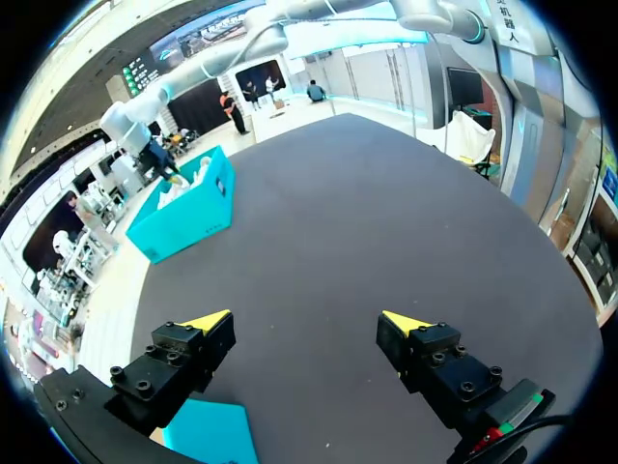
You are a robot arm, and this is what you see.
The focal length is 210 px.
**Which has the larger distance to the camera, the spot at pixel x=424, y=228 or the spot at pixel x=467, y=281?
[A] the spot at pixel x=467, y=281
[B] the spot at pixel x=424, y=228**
B

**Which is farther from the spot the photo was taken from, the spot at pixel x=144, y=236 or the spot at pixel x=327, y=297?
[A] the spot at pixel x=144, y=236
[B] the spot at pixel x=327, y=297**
A

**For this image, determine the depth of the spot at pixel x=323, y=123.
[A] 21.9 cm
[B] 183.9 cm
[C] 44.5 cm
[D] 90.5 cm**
D

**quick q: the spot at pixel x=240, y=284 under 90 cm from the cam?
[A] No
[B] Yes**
B

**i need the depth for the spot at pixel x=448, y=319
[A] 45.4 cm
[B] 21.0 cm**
B

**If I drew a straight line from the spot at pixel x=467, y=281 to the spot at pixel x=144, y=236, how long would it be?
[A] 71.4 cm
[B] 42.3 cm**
A

